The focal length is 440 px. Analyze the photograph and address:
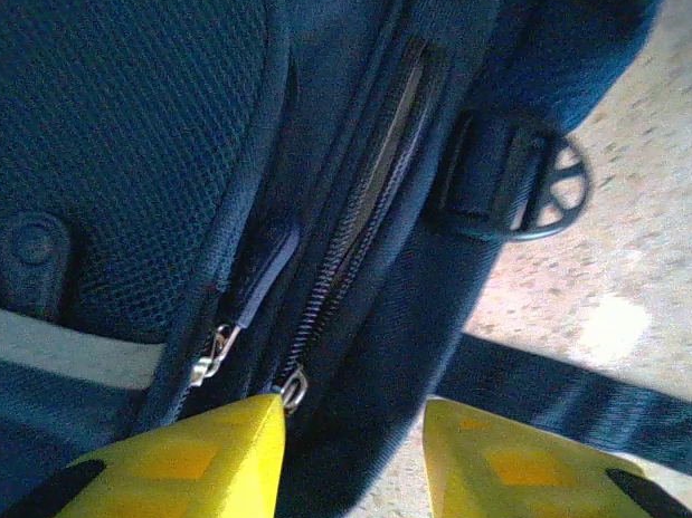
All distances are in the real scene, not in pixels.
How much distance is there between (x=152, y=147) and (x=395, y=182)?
56 millimetres

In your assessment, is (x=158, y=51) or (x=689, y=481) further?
(x=689, y=481)

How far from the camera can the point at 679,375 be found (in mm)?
148

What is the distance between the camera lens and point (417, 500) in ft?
0.494

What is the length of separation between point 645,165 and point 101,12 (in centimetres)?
16.7

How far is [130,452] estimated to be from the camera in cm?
6.6

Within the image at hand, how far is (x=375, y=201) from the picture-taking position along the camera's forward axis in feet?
0.357

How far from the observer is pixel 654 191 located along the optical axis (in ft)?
0.488

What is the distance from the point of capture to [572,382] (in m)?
0.148

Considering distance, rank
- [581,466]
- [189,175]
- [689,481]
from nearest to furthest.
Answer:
[581,466] < [189,175] < [689,481]

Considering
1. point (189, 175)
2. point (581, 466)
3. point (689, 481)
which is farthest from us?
point (689, 481)

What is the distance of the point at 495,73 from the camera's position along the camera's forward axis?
11.0 centimetres

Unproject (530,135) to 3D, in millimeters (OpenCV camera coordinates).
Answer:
(45, -30, 107)

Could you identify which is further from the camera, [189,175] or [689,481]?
[689,481]

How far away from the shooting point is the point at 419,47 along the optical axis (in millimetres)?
105

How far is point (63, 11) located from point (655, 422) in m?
0.206

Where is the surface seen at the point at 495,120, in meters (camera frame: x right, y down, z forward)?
(0.037, -0.035, 0.108)

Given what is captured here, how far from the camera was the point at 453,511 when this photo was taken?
0.226 ft

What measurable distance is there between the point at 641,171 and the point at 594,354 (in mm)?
66

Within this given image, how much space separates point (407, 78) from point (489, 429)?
0.261ft

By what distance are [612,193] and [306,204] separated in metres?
0.110

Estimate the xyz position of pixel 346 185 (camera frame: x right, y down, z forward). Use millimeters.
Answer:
(0, -18, 108)
